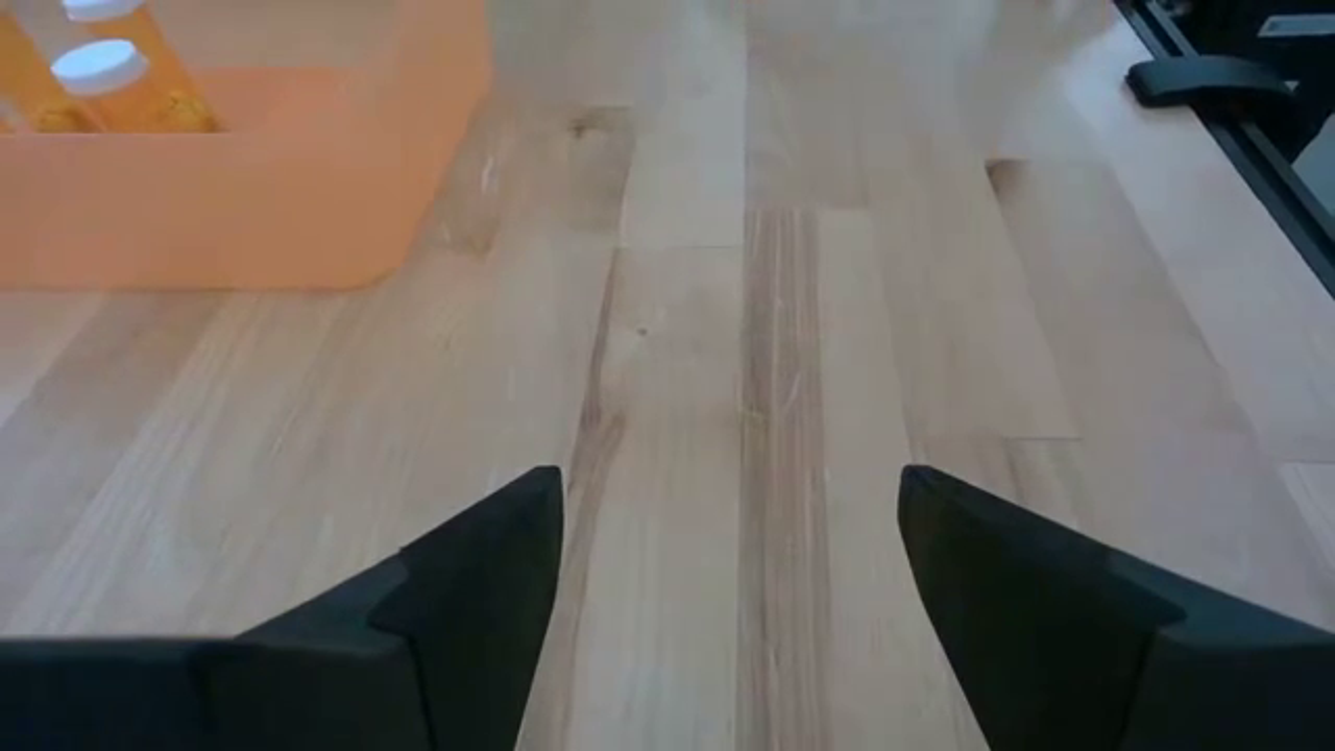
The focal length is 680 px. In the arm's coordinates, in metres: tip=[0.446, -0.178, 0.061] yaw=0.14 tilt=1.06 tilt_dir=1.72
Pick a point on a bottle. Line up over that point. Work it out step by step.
Bottle: pixel (99, 71)
Where the gripper would land: (725, 640)
Error right in the picture: about -0.206 m
Error up in the picture: about 0.172 m
Picture right, in the arm's axes = (cos(yaw), sin(yaw)) = (cos(0.14), sin(0.14)) = (0.990, 0.140)
Picture up, in the arm's axes = (-sin(yaw), cos(yaw)) = (-0.140, 0.990)
Move = error right * picture right + error up * picture up = -0.206 * (0.990, 0.140) + 0.172 * (-0.140, 0.990) = (-0.228, 0.141) m
Goal = tip + move = (0.446, -0.178) + (-0.228, 0.141) = (0.218, -0.037) m
Distance to move = sqrt((-0.228)^2 + 0.141^2) = 0.268 m
Lined up to begin with (within 0.02 m)? 0.268 >= 0.02, so no
